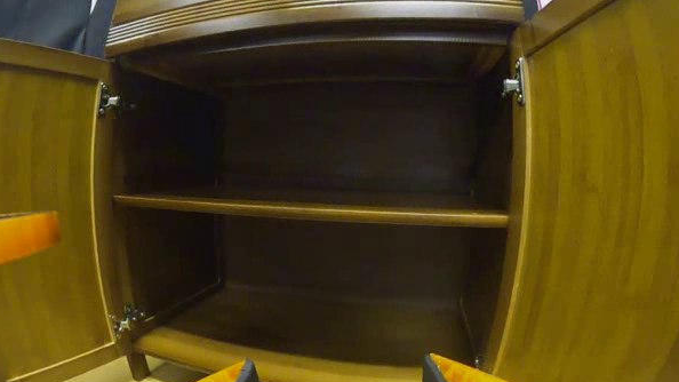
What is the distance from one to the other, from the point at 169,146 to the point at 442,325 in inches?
22.31

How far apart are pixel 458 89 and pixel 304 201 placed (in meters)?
0.389

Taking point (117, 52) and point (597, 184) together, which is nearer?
point (597, 184)

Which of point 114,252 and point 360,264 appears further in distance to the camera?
point 360,264

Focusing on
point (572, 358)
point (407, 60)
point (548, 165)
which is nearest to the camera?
point (572, 358)

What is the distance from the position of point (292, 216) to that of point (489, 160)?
27.2 centimetres

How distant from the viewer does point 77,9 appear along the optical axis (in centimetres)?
84.1

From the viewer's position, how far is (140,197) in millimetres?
423

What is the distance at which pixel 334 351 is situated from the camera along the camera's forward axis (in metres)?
0.479

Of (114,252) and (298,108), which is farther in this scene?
(298,108)

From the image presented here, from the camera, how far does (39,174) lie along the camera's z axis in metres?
0.330

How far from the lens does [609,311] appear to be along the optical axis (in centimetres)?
15.1

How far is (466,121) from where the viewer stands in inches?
23.97

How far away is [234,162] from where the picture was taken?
711 mm

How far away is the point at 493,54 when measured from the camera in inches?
14.08

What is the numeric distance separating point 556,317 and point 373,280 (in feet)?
1.549

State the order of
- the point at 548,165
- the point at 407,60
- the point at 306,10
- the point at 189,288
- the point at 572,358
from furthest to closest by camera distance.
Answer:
the point at 189,288 > the point at 407,60 > the point at 306,10 > the point at 548,165 > the point at 572,358

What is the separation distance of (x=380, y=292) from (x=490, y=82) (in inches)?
18.27

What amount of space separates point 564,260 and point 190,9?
47.8 centimetres

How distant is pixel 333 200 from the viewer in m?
0.427

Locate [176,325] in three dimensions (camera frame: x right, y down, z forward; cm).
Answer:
(-26.4, 24.9, 51.6)

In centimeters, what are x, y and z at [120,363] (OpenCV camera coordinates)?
(-40.2, 36.3, 51.7)

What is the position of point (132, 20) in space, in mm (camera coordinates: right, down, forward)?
(-277, -263, 383)
